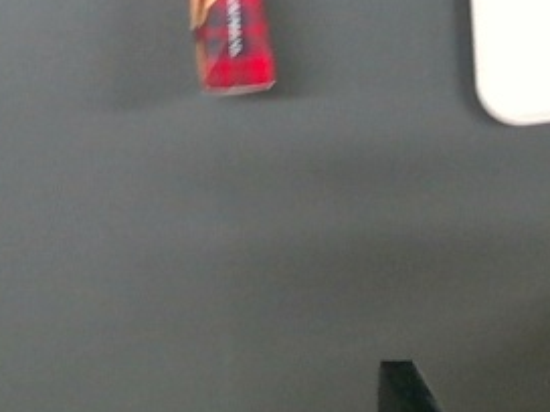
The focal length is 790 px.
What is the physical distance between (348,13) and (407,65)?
0.188 feet

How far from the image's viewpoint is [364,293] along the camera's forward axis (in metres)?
0.61

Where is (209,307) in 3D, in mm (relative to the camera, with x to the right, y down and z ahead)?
(-50, 76, 601)

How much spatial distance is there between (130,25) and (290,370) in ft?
0.95

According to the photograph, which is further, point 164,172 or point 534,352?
point 534,352

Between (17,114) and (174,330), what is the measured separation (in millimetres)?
201

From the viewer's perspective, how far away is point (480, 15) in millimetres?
559

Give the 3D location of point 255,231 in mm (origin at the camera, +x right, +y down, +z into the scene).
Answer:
(-15, 18, 588)

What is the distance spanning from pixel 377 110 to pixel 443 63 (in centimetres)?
5.8

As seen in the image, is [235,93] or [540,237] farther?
[540,237]

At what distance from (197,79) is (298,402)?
0.26m

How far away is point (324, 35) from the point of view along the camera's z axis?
55.4 cm

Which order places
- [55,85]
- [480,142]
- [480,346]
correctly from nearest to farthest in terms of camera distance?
1. [55,85]
2. [480,142]
3. [480,346]

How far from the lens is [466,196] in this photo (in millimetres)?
597

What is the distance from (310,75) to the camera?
561 millimetres

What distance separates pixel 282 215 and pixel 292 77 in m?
0.10

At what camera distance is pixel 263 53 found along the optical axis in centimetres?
45.5

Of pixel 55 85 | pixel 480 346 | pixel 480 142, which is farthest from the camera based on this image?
pixel 480 346

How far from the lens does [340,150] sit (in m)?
0.58

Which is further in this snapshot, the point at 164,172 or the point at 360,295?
the point at 360,295

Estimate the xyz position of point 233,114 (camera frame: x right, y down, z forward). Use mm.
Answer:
(-30, -67, 563)

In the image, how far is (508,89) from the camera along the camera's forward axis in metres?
0.58

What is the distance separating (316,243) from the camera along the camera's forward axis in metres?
0.59
